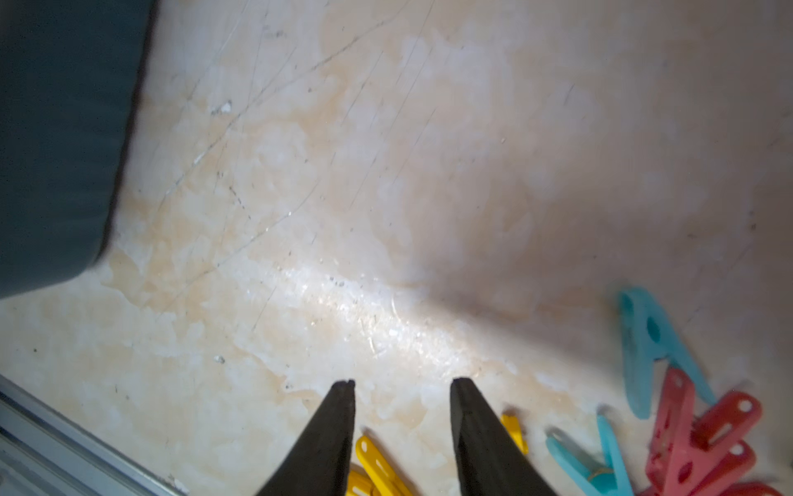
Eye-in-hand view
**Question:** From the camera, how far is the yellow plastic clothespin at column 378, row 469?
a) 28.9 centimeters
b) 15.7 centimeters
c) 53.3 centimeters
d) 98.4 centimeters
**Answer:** b) 15.7 centimeters

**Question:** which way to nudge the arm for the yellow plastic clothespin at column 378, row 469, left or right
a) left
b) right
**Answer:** a) left

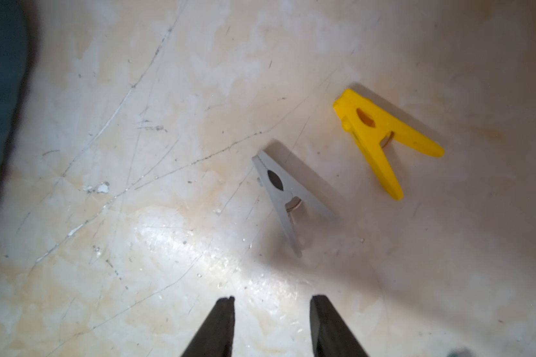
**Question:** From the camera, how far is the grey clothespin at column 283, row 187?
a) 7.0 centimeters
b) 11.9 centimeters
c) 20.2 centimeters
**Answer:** b) 11.9 centimeters

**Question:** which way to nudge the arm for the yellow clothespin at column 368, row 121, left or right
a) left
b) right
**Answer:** b) right

